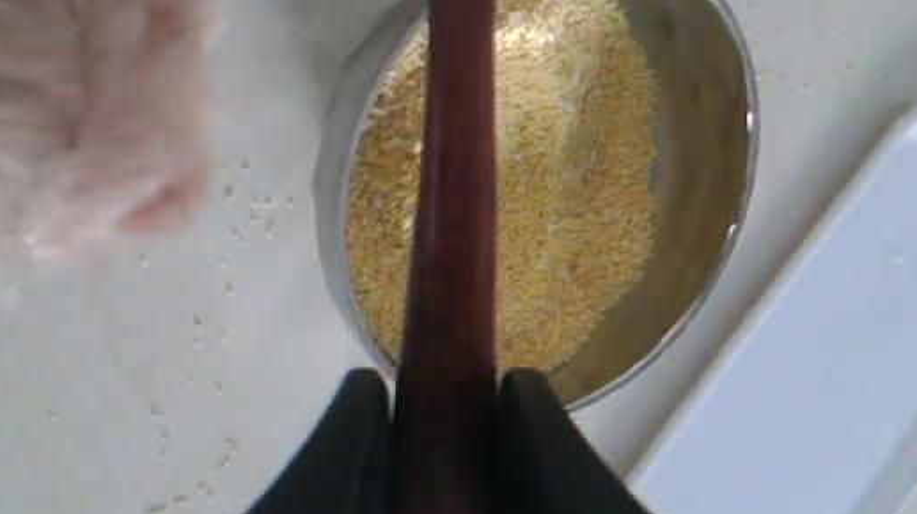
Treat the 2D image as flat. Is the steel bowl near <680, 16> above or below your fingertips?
The steel bowl near <680, 16> appears above the fingertips in the 2D image.
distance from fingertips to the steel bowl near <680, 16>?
It's 167 mm.
